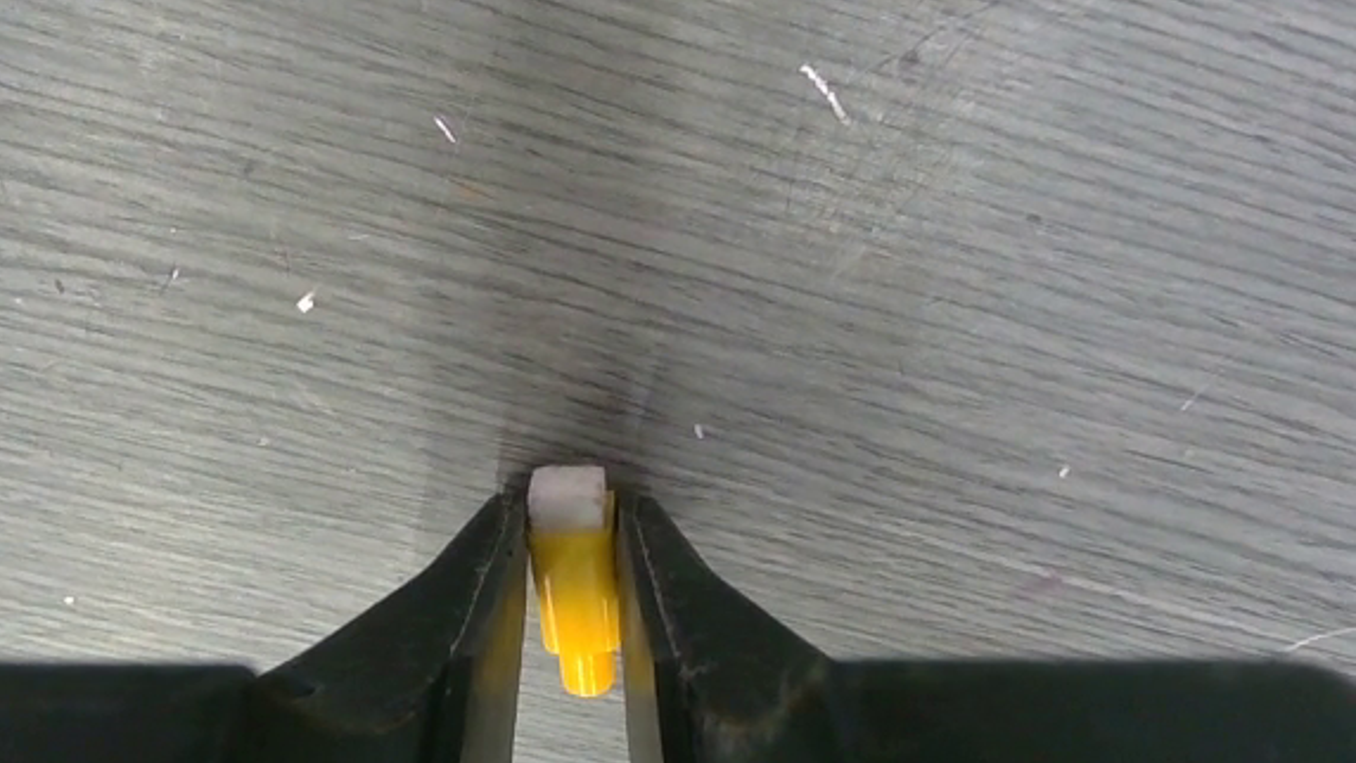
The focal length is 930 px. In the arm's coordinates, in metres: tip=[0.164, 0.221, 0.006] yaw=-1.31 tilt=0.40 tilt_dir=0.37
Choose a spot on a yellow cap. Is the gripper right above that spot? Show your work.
Yellow cap: pixel (574, 558)
Going straight down, the gripper lands at: (571, 513)
Gap right in the image ≈ 0.002 m
Gap up in the image ≈ -0.001 m
Image right, in the arm's axes = (cos(yaw), sin(yaw)) = (cos(-1.31), sin(-1.31)) = (0.258, -0.966)
Image up, in the arm's axes = (-sin(yaw), cos(yaw)) = (0.966, 0.258)
Move = gap right × image right + gap up × image up = 0.002 × (0.258, -0.966) + (-0.001) × (0.966, 0.258) = (0.000, -0.002) m
Goal = tip + move = (0.164, 0.221) + (0.000, -0.002) = (0.164, 0.219) m
Distance to move = √(0.000² + (-0.002)²) = 0.002 m
Lined up (within 0.02 m)? 0.002 < 0.02, so yes
